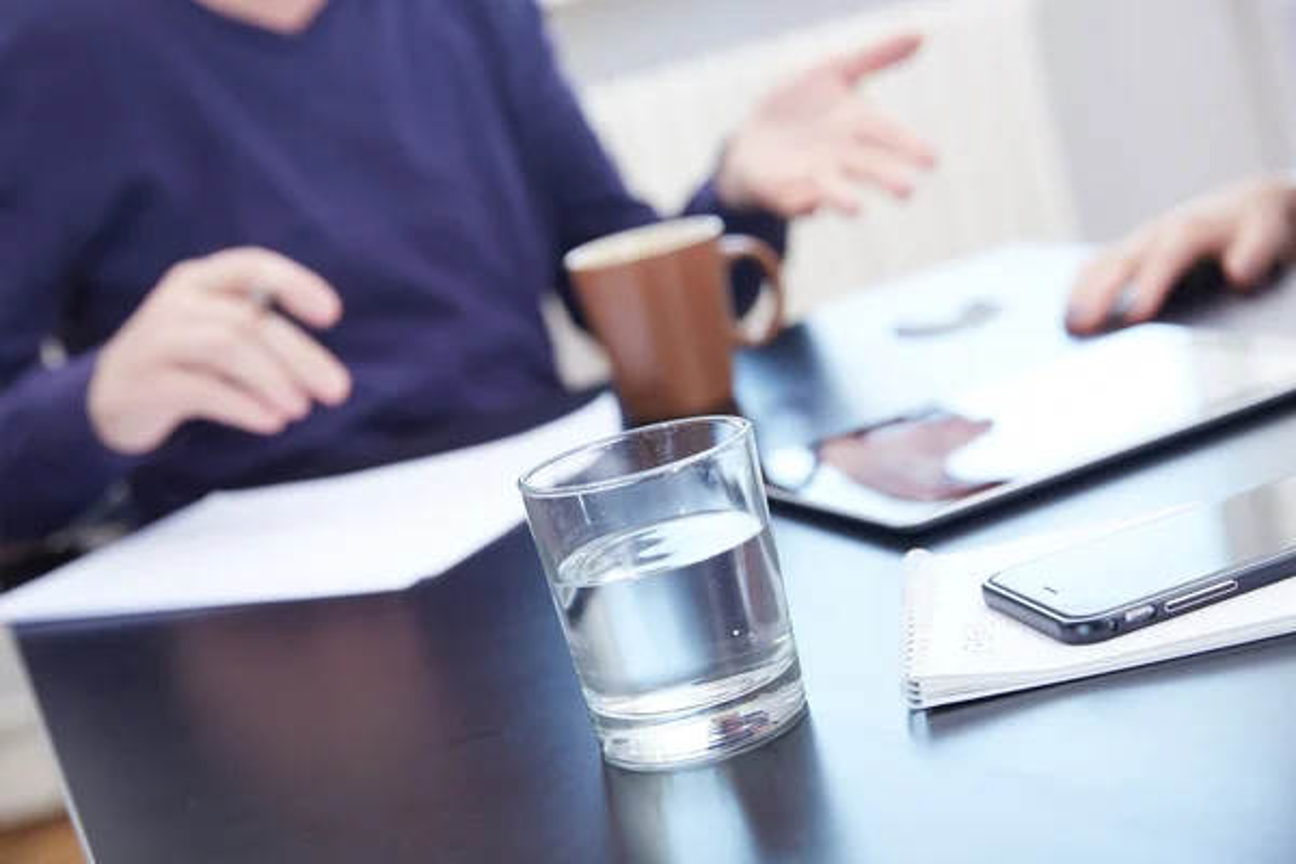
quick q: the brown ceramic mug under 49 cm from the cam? nope
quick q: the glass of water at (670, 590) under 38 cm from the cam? nope
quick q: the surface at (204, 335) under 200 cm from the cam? yep
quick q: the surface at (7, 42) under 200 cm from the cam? yep
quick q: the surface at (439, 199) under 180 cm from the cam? yep
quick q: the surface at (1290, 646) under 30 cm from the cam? nope
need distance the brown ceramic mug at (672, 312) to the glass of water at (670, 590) 33.2 cm
